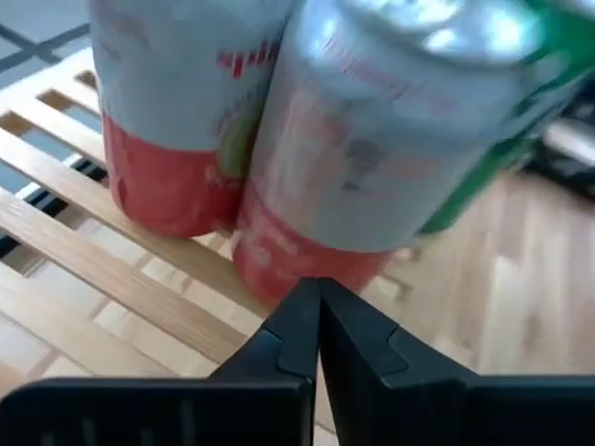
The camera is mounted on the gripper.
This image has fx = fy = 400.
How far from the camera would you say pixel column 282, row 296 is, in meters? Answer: Estimated at 0.161 m.
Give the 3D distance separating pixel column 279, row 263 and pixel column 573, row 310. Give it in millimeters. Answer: About 452 mm apart.
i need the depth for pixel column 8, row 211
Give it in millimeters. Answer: 166 mm from the camera.
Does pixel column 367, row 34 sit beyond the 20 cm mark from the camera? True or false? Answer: False.
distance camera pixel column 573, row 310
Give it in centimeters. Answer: Somewhere near 45.9 cm.
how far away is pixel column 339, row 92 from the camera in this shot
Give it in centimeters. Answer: Maybe 9.6 cm.
